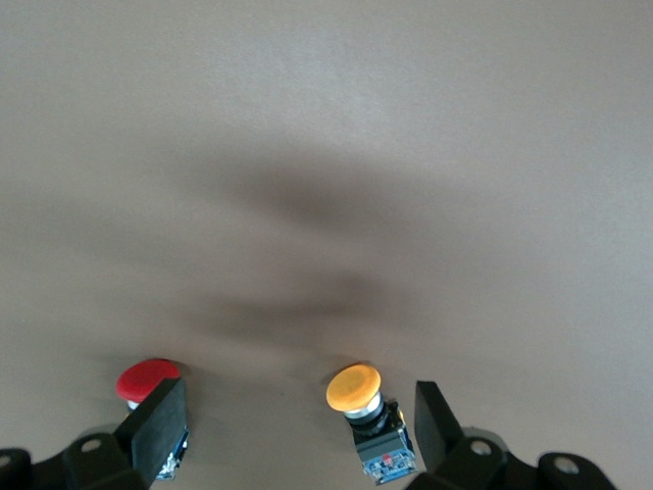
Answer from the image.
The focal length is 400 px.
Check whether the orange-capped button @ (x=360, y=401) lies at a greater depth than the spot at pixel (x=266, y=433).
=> no
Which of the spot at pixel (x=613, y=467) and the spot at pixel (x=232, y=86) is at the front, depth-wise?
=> the spot at pixel (x=232, y=86)
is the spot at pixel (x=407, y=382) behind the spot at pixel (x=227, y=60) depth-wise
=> yes
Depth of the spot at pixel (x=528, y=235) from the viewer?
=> ~10.0 inches
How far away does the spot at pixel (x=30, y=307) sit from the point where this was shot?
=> ~10.4 inches
